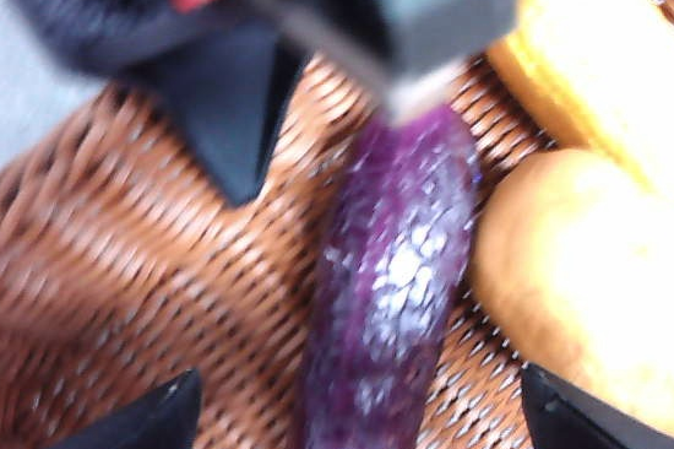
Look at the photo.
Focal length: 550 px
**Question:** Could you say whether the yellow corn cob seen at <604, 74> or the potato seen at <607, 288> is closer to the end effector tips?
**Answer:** the potato

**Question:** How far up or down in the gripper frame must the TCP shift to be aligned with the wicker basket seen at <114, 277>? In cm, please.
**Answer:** 1.4cm up

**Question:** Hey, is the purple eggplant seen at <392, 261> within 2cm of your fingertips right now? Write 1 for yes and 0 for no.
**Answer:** 0

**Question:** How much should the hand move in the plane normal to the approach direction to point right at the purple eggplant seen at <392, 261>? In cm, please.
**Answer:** 0.7cm to the right; 2.9cm up

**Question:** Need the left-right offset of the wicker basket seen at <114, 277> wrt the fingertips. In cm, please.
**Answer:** 7.1cm to the left

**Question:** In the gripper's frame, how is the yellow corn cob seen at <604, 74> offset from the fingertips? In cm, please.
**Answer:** 6.5cm to the right; 6.9cm up; 4.3cm forward

